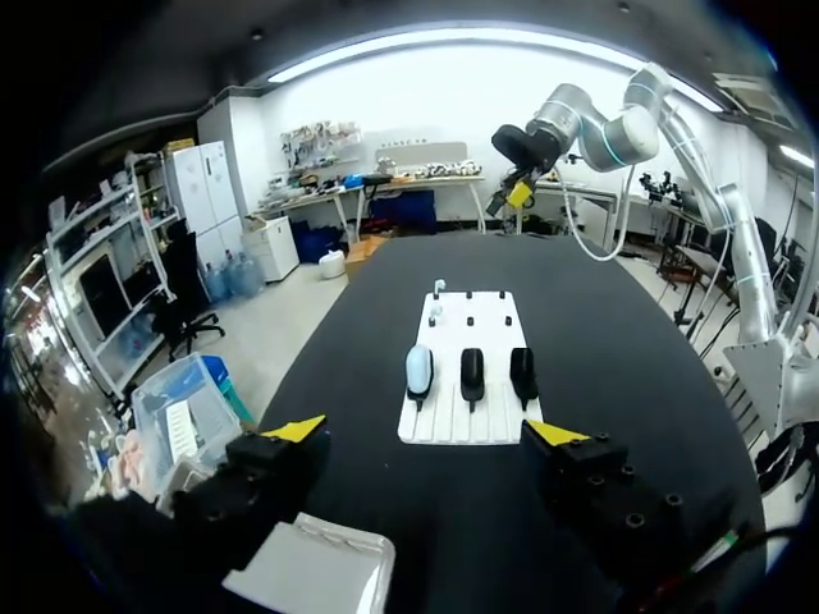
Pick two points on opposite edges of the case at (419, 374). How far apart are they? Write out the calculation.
Real size ≈ 6.3 cm
Opposite edges: (419, 344), (419, 402)
Apparent size = 402 - 344 = 58 px
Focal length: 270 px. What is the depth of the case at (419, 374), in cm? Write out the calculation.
Depth = focal length × real size / apparent size = 270 × 6.3 / 58 = 29.3 cm
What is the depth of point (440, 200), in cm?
294.1
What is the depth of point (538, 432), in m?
0.09
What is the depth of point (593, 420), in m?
0.26
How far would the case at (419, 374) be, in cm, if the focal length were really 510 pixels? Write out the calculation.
Depth = focal length × real size / apparent size = 510 × 6.3 / 58 = 55.4 cm
